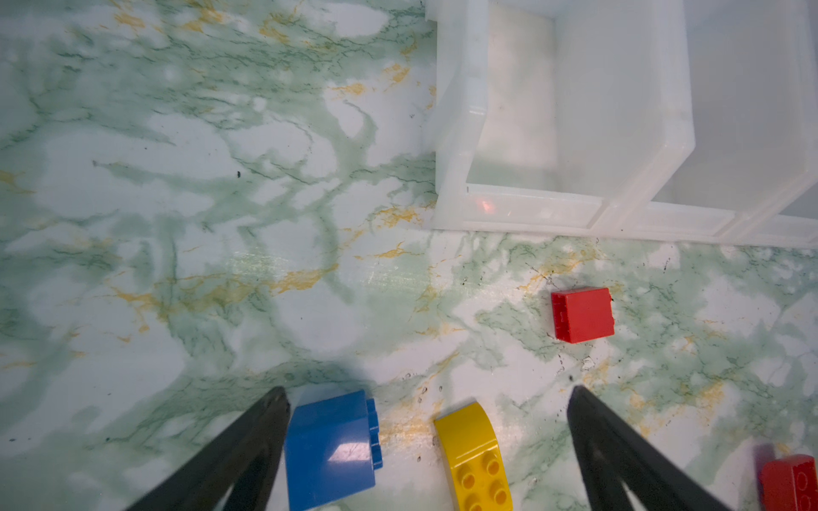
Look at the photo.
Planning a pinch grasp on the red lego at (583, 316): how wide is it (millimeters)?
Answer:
41 millimeters.
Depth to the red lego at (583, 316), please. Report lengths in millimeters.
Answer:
201 millimeters.
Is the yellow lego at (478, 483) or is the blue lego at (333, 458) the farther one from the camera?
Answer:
The yellow lego.
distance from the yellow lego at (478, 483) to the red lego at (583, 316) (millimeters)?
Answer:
120 millimeters.
